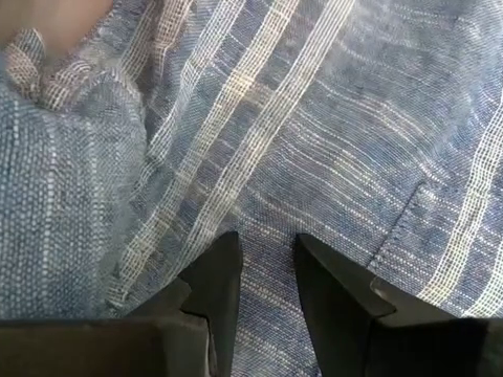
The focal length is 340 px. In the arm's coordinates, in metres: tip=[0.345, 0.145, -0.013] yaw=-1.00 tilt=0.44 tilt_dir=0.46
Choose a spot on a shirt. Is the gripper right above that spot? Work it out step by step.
Shirt: pixel (262, 199)
Spot straight below the gripper: (264, 251)
Gap right in the picture ≈ -0.002 m
Gap up in the picture ≈ 0.017 m
Picture right, in the arm's axes = (cos(yaw), sin(yaw)) = (cos(-1.00), sin(-1.00)) = (0.540, -0.841)
Picture up, in the arm's axes = (-sin(yaw), cos(yaw)) = (0.841, 0.540)
Move = gap right × picture right + gap up × picture up = -0.002 × (0.540, -0.841) + 0.017 × (0.841, 0.540) = (0.013, 0.011) m
Goal = tip + move = (0.345, 0.145) + (0.013, 0.011) = (0.358, 0.156) m
Length of the move = √(0.013² + 0.011²) = 0.017 m
Lined up (within 0.02 m)? 0.017 < 0.02, so yes
